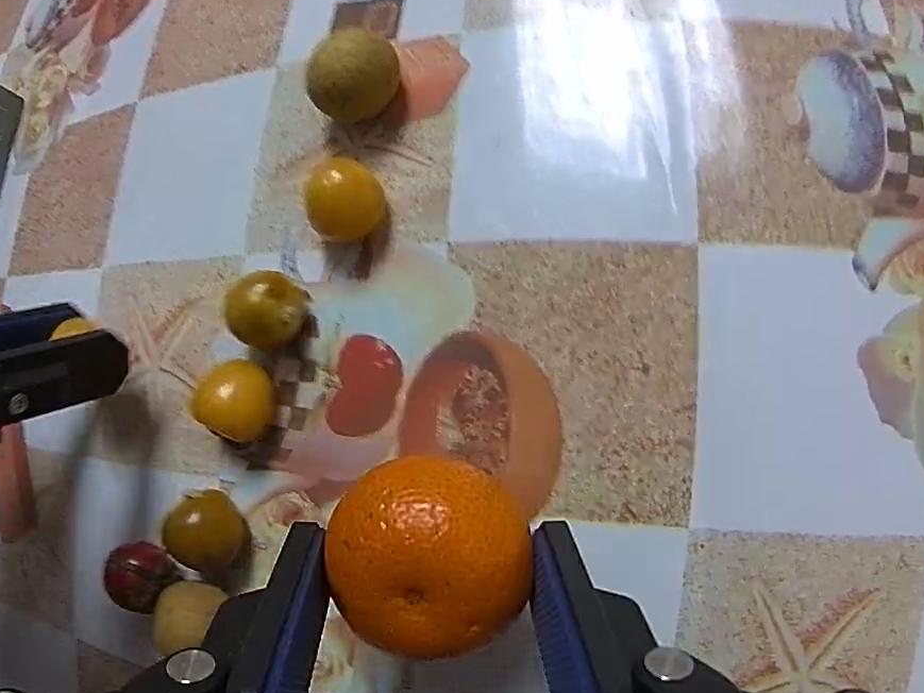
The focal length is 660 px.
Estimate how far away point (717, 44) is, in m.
0.148
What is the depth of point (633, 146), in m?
0.154
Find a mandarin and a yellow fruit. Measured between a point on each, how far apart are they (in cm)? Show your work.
Mandarin: pixel (427, 542), depth ~ 10.4 cm
Yellow fruit: pixel (232, 403), depth ~ 16.6 cm
Difference in the image plane ~ 5.5 cm
Depth difference = 16.6 - 10.4 = 6.2 cm
Total distance = sqrt(difference in the image plane**2 + depth difference**2) = sqrt(5.5**2 + 6.2**2) = 8.3 cm
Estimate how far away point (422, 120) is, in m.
0.175
